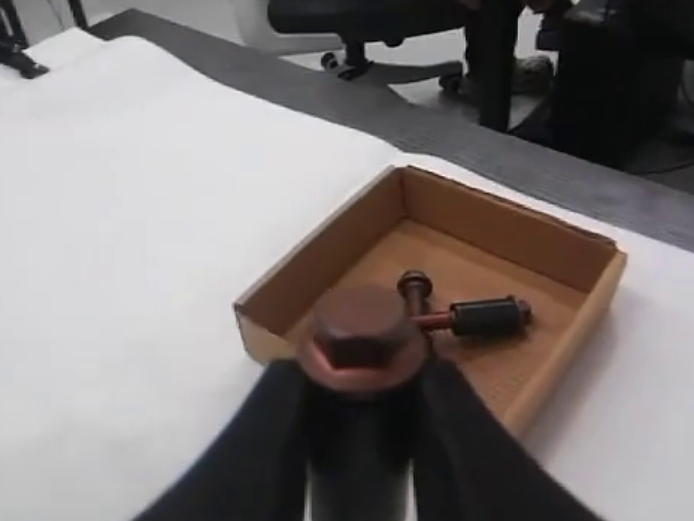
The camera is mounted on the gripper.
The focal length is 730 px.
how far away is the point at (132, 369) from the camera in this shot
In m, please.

0.417 meters

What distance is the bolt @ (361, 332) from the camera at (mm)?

103 millimeters

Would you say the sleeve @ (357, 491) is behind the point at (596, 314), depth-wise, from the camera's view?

No

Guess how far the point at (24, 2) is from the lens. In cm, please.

252.7 centimeters

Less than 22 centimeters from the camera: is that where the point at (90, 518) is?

No

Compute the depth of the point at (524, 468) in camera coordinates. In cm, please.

8.6 centimeters

